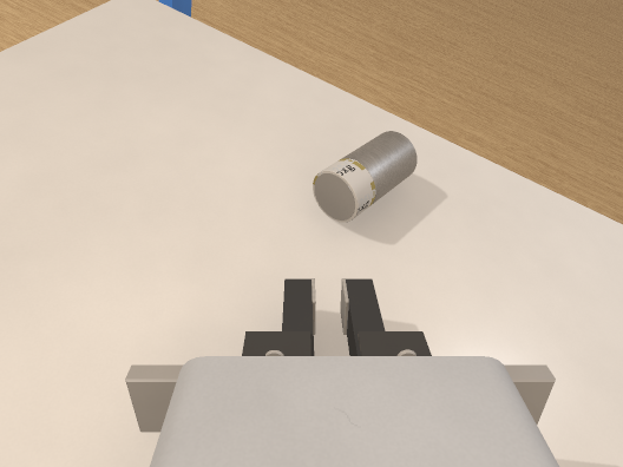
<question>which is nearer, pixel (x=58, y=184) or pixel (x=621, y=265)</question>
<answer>Pixel (x=58, y=184).</answer>
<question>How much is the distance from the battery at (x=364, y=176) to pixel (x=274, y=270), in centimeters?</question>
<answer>About 5.7 cm.</answer>
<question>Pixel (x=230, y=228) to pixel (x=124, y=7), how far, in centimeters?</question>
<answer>About 18.2 cm.</answer>
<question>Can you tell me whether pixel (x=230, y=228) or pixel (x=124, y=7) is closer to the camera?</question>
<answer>Pixel (x=230, y=228).</answer>
